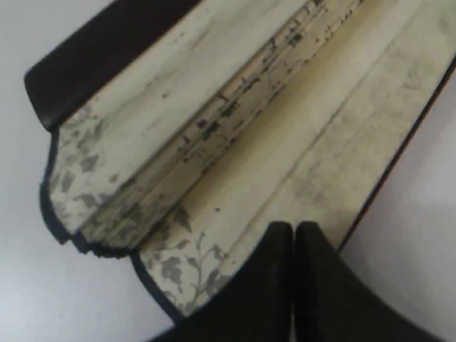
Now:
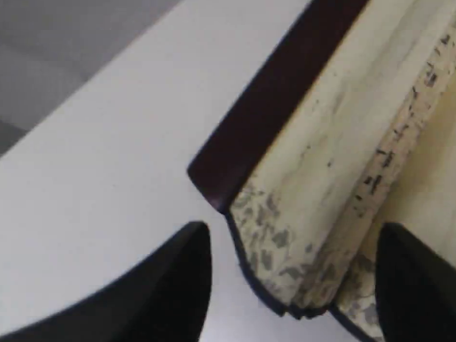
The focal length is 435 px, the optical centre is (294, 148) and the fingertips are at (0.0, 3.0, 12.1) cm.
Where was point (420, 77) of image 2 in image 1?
[283, 30]
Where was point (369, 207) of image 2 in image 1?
[198, 155]
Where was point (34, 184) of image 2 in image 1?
out of view
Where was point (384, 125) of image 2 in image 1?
[232, 69]
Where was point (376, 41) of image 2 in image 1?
out of view
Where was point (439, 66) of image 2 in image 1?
[306, 27]
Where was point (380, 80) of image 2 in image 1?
[242, 22]
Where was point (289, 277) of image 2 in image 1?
[82, 204]
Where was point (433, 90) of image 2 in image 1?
[295, 52]
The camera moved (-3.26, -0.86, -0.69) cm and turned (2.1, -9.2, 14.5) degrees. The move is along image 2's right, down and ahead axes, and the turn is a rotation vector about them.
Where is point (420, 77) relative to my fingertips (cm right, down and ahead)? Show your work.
In image 1: (283, 30)
Lens distortion: small
Corrected for the turn = (283, 30) rotated by (-2.1, 9.2, -14.5) degrees = (325, 44)
Disparity in x = 325 − 420 = -95 px
Pixels from centre = 325 − 294 = 31 px
Depth = (focal length × move right − pixels from centre × move ahead) / disparity = (435 × (-3.26) − 31 × (-0.69)) / (-95) = (-1418.1 − (-21.39)) / (-95) = -1396.71 / (-95) = 14.7 cm
Right of the camera = (x − centre x) × depth / focal length = (420 − 294) × 14.7 / 435 = 4.3 cm
Down from the camera = (y − centre y) × depth / focal length = (77 − 148) × 14.7 / 435 = -2.4 cm
Offset = (right, down, depth) − fingertips = (4.3, -2.4, 14.7) − (0.0, 3.0, 12.1) = (4.3, -5.4, 2.6) cm
Between the fingers? no
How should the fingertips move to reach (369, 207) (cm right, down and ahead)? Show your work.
In image 1: (198, 155)
Lens distortion: small
Corrected for the turn = (198, 155) rotated by (-2.1, 9.2, -14.5) degrees = (275, 185)
Disparity in x = 275 − 369 = -94 px
Pixels from centre = 275 − 294 = -19 px
Depth = (focal length × move right − pixels from centre × move ahead) / disparity = (435 × (-3.26) − (-19) × (-0.69)) / (-94) = (-1418.1 − 13.11) / (-94) = -1431.21 / (-94) = 15.2 cm
Right of the camera = (x − centre x) × depth / focal length = (369 − 294) × 15.2 / 435 = 2.6 cm
Down from the camera = (y − centre y) × depth / focal length = (207 − 148) × 15.2 / 435 = 2.1 cm
Offset = (right, down, depth) − fingertips = (2.6, 2.1, 15.2) − (0.0, 3.0, 12.1) = (2.6, -0.9, 3.1) cm
Between the fingers? no
